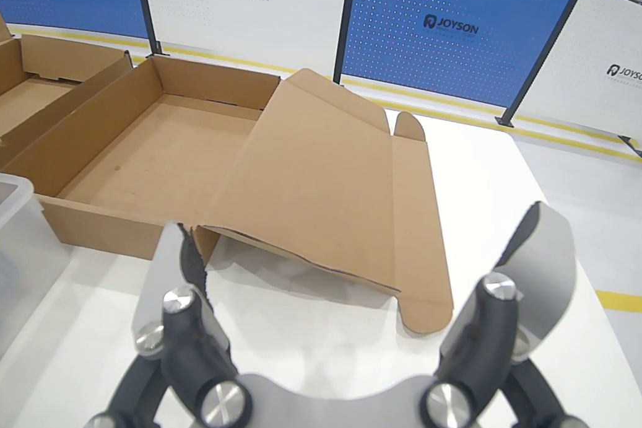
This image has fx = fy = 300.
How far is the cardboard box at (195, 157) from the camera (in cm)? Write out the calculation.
Physical size ≈ 48.2 cm
Endpoints: (59, 123), (439, 220)
Size in the image = √((439 − 59)² + (220 − 123)²) = 392 px
Depth = focal length × physical size / size in the image = 300 × 48.2 / 392 = 36.9 cm
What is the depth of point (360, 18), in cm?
210.1
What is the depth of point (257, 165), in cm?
32.6
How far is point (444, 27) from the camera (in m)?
2.09
